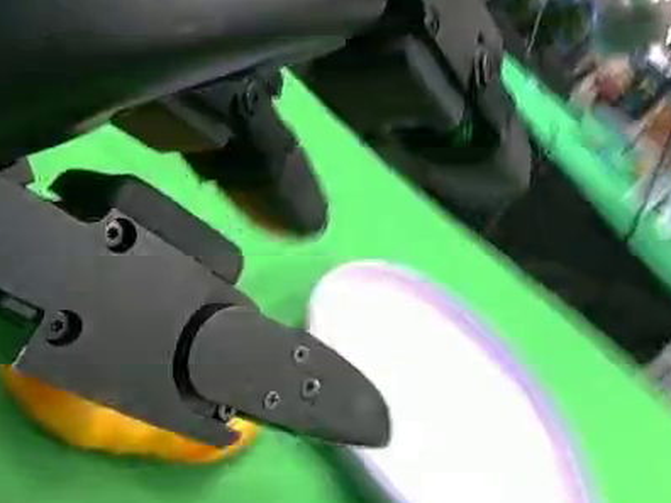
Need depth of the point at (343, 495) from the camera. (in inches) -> 11.3 inches
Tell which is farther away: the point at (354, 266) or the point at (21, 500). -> The point at (354, 266)
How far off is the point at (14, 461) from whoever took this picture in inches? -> 8.3 inches
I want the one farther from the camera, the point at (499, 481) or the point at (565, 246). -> The point at (565, 246)
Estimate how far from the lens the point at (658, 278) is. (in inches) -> 40.8 inches
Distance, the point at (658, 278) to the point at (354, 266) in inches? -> 32.7 inches
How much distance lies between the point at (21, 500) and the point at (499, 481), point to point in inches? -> 9.6 inches
